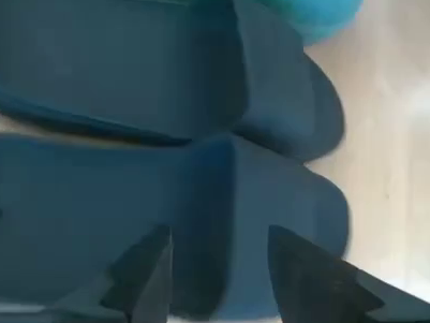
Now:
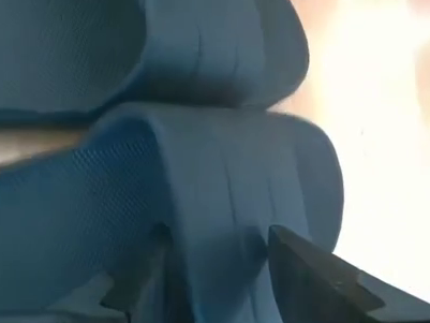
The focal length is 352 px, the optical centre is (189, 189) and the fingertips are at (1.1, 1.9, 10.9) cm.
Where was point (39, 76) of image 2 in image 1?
[177, 118]
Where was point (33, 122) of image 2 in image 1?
[168, 145]
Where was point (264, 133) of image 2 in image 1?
[299, 180]
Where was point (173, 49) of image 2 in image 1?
[261, 114]
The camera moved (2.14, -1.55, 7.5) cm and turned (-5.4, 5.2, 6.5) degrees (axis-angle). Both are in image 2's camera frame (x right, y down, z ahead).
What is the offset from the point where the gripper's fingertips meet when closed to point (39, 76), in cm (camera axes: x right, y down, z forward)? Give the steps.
Same point in image 1: (177, 118)
Lens distortion: small
Without the rotation = (177, 118) rotated by (5.4, -5.2, -6.5) degrees = (134, 86)
Parallax in x = 134 - 39 = 95 px
Pixels from centre = 134 - 189 = -55 px
Depth = (focal length * move right - pixels from centre * move ahead) / parallax = (352 * 2.14 - (-55) * 7.5) / 95 = (753.28 - (-412.5)) / 95 = 1165.78 / 95 = 12.3 cm
Right of the camera = (x - centre x) * depth / focal length = (39 - 189) * 12.3 / 352 = -5.2 cm
Down from the camera = (y - centre y) * depth / focal length = (76 - 189) * 12.3 / 352 = -3.9 cm
Offset = (right, down, depth) - fingertips = (-5.2, -3.9, 12.3) - (1.1, 1.9, 10.9) = (-6.3, -5.8, 1.4) cm
Is that point where the fingertips would close? no
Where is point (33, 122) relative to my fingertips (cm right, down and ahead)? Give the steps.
Same point in image 1: (168, 145)
Lens distortion: small
Without the rotation = (168, 145) rotated by (5.4, -5.2, -6.5) degrees = (128, 115)
Parallax in x = 128 - 33 = 95 px
Pixels from centre = 128 - 189 = -61 px
Depth = (focal length * move right - pixels from centre * move ahead) / parallax = (352 * 2.14 - (-61) * 7.5) / 95 = (753.28 - (-457.5)) / 95 = 1210.78 / 95 = 12.7 cm
Right of the camera = (x - centre x) * depth / focal length = (33 - 189) * 12.7 / 352 = -5.6 cm
Down from the camera = (y - centre y) * depth / focal length = (122 - 189) * 12.7 / 352 = -2.4 cm
Offset = (right, down, depth) - fingertips = (-5.6, -2.4, 12.7) - (1.1, 1.9, 10.9) = (-6.7, -4.3, 1.8) cm
Is that point where the fingertips would close? no
